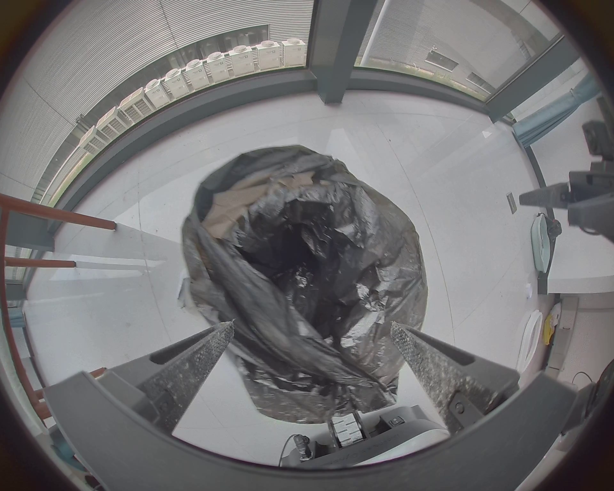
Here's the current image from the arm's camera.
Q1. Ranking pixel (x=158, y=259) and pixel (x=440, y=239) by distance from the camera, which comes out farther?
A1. pixel (x=440, y=239)

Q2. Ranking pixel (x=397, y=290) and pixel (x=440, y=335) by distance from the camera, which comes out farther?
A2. pixel (x=440, y=335)

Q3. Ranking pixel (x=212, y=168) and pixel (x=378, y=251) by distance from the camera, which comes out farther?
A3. pixel (x=212, y=168)

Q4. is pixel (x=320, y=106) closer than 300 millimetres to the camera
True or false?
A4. False.

